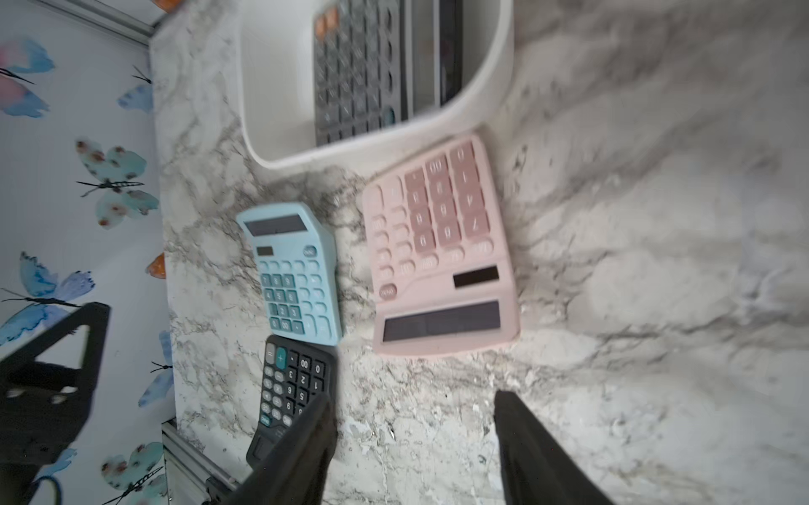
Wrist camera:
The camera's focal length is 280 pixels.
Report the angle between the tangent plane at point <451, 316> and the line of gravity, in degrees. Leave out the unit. 58
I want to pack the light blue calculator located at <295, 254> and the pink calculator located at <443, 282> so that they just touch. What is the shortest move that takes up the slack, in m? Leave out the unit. 0.048
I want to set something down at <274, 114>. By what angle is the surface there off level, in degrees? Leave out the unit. 77
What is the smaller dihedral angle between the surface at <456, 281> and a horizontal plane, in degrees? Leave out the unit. 8
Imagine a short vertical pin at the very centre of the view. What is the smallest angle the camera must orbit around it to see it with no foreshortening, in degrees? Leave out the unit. 58
